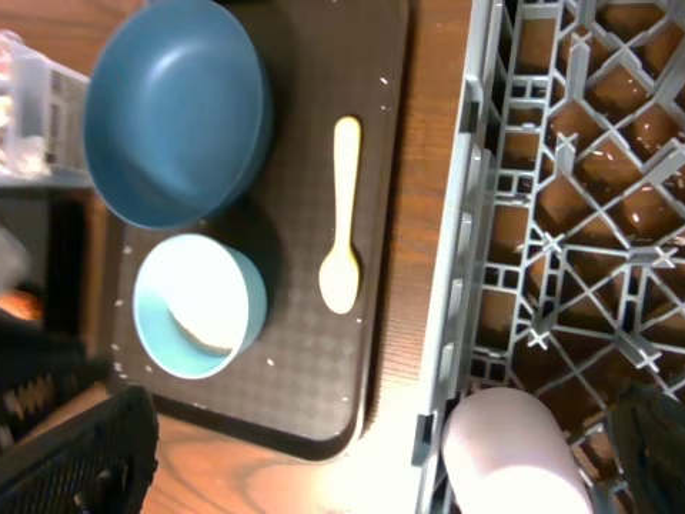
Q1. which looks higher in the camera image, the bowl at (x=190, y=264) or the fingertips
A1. the bowl at (x=190, y=264)

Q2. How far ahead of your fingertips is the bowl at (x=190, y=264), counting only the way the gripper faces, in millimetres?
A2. 299 millimetres

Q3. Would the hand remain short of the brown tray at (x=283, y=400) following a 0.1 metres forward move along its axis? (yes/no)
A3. yes

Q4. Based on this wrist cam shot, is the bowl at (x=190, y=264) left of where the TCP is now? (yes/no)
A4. yes

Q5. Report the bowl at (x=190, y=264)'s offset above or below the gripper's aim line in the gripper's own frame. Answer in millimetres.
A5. 108 millimetres down

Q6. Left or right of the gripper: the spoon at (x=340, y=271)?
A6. left

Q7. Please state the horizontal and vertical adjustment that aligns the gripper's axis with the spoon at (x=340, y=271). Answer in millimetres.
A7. 30 millimetres left, 98 millimetres down

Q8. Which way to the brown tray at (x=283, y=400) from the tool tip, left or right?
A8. left

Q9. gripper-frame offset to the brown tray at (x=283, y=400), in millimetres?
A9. 82 millimetres left, 211 millimetres down, 241 millimetres forward

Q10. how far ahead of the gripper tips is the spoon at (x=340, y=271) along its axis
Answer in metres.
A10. 0.266 metres

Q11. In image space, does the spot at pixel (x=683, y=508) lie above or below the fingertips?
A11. below

